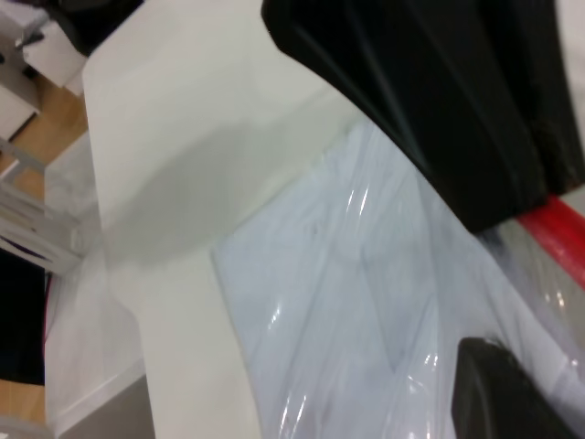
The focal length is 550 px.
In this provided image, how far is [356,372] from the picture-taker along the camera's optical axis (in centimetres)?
28.6

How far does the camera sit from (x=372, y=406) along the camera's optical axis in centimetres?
27.2

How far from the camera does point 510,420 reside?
3.61 inches

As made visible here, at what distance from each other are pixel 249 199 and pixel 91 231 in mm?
832

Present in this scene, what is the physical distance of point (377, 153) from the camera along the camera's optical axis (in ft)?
1.169

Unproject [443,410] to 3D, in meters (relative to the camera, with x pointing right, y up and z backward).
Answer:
(0.069, -0.082, -0.248)

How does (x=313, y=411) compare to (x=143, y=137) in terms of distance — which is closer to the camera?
(x=313, y=411)

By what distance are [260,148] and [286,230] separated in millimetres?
86

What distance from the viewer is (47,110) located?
2780 mm

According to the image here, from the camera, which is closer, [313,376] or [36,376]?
[313,376]

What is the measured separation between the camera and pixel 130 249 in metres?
0.476

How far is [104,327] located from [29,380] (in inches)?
8.48

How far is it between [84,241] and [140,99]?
25.55 inches

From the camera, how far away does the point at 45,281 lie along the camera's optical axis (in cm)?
117.5

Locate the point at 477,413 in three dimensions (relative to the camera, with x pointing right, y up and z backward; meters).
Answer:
(0.033, -0.033, -0.096)

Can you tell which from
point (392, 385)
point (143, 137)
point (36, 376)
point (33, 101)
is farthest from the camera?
point (33, 101)

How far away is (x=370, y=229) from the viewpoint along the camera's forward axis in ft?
1.066

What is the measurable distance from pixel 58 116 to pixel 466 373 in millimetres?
2834

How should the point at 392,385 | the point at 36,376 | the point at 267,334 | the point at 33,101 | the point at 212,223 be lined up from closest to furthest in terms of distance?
1. the point at 392,385
2. the point at 267,334
3. the point at 212,223
4. the point at 36,376
5. the point at 33,101

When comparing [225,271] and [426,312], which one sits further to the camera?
[225,271]

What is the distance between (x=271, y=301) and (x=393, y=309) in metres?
0.091

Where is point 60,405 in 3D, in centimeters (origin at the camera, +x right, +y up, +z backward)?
(-37.2, -29.8, -92.2)

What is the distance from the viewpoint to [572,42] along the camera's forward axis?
309 millimetres
